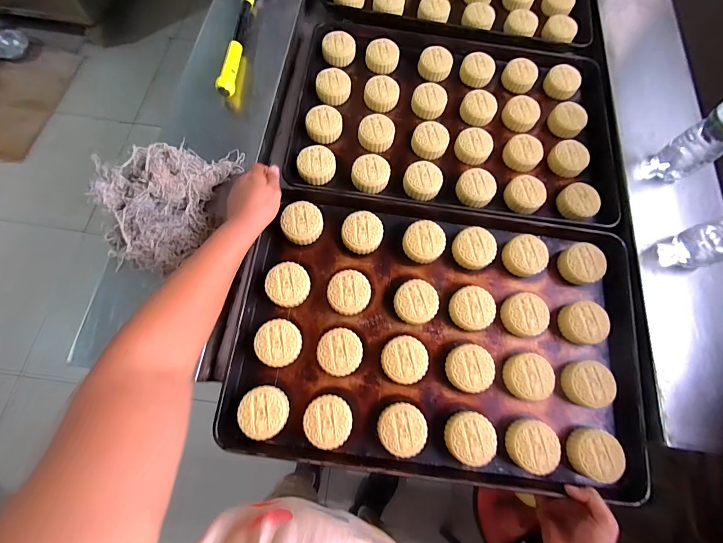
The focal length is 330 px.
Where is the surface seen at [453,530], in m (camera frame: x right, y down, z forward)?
(0.331, 0.932, 1.202)

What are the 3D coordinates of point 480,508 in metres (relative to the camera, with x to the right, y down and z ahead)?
(0.289, 0.574, 0.807)

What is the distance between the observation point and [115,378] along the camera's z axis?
10.62 inches

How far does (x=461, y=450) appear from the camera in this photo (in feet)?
1.497

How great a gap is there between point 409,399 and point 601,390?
27.6 cm

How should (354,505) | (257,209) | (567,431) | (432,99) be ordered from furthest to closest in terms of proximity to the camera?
(354,505)
(432,99)
(567,431)
(257,209)

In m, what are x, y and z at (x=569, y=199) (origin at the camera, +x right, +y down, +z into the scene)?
(0.365, -0.126, 0.585)

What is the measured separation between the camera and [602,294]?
54.0 cm

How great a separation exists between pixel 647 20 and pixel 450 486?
4.797ft

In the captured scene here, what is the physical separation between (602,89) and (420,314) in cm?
58.4

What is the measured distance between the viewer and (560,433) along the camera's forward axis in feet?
1.625

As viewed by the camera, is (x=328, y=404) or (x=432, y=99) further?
(x=432, y=99)

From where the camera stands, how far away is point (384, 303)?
53.5 cm

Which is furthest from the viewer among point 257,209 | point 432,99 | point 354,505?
point 354,505

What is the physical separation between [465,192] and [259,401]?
469 millimetres

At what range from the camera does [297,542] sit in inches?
10.39

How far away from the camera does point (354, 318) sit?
52.7 cm

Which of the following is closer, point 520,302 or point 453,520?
point 520,302

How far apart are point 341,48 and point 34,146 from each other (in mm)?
1804

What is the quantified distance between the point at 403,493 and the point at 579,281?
1109 millimetres

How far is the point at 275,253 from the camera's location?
0.544 m

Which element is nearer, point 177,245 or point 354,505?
point 177,245

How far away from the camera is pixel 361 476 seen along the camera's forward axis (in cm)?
119.6
